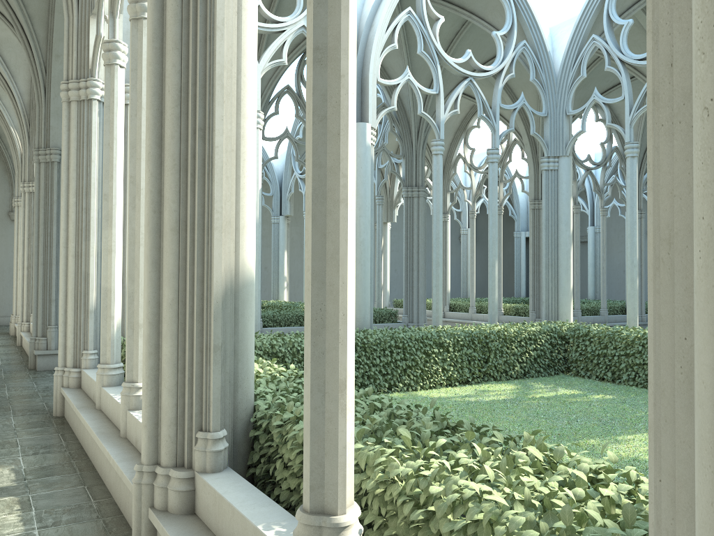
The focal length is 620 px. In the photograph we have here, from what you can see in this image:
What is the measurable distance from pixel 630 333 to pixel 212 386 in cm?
788

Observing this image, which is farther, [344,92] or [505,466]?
[505,466]

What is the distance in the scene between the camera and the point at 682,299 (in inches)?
40.7

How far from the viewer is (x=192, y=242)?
3513mm

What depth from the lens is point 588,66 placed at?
55.6 ft

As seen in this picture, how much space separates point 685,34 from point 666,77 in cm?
8

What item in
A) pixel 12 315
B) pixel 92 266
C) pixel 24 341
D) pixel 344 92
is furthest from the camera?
pixel 12 315

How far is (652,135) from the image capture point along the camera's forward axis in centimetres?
119

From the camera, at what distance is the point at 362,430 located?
2870 mm

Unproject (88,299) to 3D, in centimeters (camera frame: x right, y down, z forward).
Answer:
(-322, 38, 740)

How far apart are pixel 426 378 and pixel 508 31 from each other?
6783 millimetres

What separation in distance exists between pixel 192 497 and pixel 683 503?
2931mm

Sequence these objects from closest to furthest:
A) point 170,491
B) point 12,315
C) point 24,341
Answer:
point 170,491 < point 24,341 < point 12,315

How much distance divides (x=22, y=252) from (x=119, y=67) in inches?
433

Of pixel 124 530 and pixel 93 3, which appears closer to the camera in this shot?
pixel 124 530

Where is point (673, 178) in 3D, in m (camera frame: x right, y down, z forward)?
(0.55, -0.16, 1.08)

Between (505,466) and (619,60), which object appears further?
(619,60)

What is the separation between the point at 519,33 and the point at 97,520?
11.2 meters

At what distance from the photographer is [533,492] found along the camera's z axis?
7.69ft

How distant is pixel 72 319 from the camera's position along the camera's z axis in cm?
746

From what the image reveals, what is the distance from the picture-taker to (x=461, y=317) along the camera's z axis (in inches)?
836

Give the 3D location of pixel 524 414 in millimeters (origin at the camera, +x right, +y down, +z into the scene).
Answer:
(1983, 1736, 7313)

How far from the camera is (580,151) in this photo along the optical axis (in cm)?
2829
